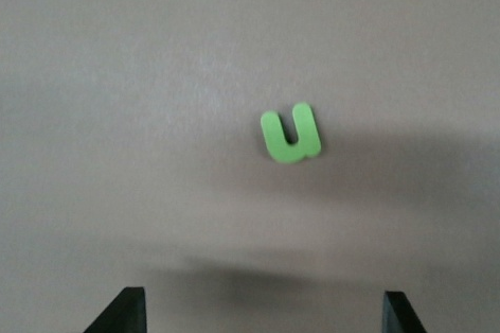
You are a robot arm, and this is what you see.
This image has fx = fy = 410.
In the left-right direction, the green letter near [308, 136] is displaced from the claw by two centimetres to the right.
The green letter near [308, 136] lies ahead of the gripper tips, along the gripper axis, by two centimetres.
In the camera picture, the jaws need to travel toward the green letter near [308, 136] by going up.
